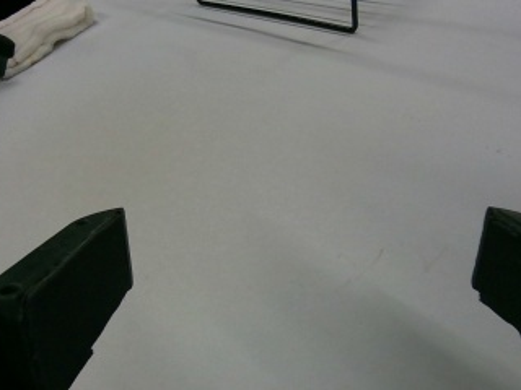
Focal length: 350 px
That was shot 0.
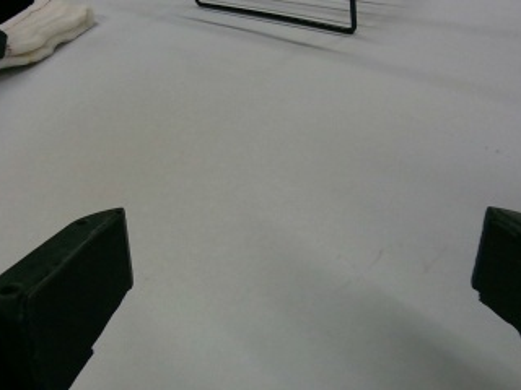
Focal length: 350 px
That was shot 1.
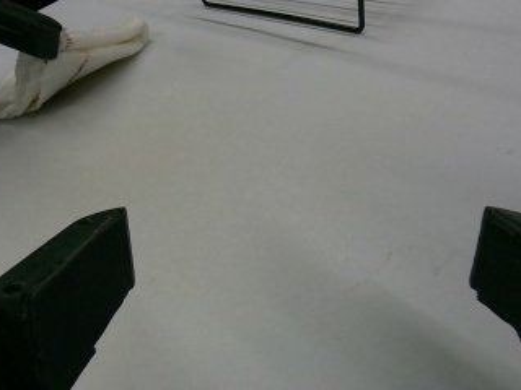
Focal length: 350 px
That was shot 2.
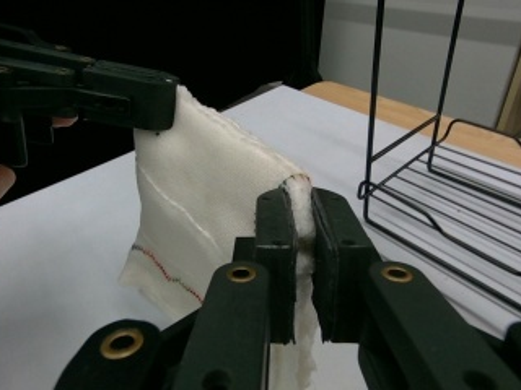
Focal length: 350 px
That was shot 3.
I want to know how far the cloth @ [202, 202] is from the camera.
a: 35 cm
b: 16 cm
b
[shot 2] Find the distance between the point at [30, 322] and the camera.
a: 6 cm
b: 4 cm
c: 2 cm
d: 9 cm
a
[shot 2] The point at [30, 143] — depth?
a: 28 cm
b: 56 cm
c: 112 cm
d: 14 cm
a
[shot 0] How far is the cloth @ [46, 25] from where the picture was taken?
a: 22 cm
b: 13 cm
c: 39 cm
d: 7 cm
c
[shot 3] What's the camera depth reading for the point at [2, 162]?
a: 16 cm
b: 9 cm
a
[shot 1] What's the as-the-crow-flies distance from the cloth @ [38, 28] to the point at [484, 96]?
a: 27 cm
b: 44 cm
b
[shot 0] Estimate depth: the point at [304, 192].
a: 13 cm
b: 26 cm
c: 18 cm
c
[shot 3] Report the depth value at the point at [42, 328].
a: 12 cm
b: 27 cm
b
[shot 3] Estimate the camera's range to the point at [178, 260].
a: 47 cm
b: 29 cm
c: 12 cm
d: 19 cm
d
